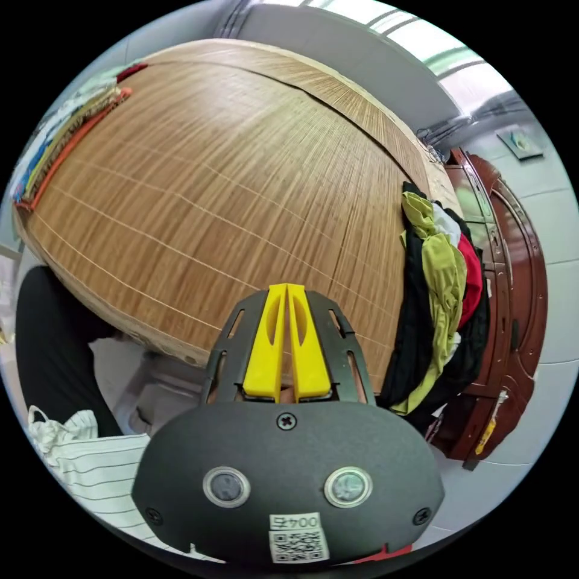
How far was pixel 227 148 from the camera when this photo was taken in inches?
9.02

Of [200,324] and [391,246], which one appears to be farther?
[391,246]

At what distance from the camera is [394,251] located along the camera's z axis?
38.6 centimetres

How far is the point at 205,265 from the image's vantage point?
212 millimetres

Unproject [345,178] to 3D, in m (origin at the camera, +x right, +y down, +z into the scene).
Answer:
(0.131, -0.282, 0.339)

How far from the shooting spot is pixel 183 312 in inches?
7.69

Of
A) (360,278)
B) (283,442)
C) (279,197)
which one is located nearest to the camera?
(283,442)

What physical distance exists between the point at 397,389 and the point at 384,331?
0.581 ft

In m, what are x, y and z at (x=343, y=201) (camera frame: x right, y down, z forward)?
(0.113, -0.205, 0.325)

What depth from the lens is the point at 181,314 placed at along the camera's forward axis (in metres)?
0.194

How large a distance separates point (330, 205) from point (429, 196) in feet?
2.386

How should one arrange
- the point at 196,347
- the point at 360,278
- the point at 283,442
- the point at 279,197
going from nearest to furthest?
1. the point at 283,442
2. the point at 196,347
3. the point at 279,197
4. the point at 360,278

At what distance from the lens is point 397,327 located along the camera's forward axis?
14.62 inches

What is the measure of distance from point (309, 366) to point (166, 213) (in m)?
0.270

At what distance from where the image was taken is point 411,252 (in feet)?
1.262

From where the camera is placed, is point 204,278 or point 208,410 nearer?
point 208,410

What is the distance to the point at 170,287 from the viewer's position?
19.0cm

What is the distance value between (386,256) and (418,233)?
18.2 centimetres

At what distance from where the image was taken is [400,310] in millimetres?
380

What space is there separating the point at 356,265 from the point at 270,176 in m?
0.236

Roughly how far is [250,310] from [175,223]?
0.207 m

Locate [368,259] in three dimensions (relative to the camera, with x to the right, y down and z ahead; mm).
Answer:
(166, -78, 339)
